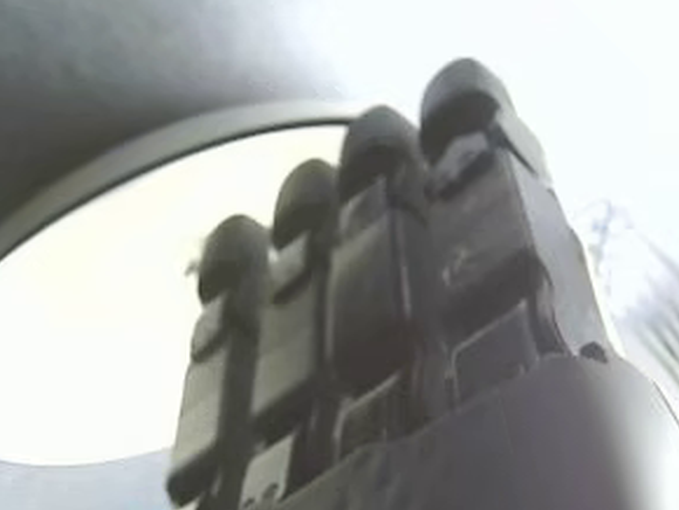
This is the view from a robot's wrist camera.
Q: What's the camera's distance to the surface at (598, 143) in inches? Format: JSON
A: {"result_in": 13.3}
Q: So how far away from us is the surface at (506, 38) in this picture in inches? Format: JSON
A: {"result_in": 9.8}
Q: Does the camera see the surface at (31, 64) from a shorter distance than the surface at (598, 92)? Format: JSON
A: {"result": true}
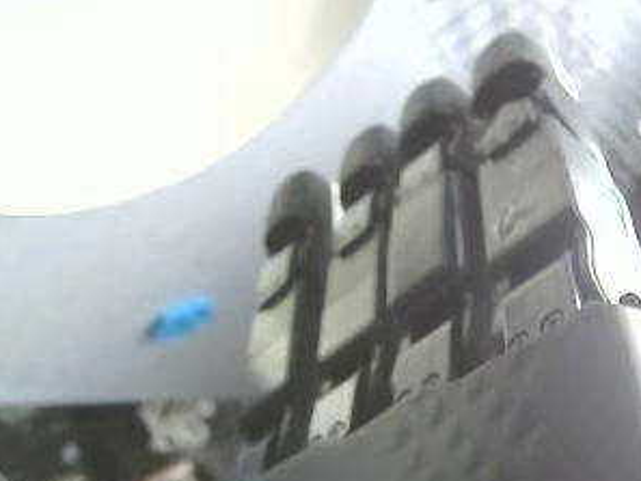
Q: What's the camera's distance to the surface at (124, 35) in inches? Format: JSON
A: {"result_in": 10.6}
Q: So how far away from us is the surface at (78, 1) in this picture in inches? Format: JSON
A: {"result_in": 9.6}
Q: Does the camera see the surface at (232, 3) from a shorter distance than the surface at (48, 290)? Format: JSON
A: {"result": true}
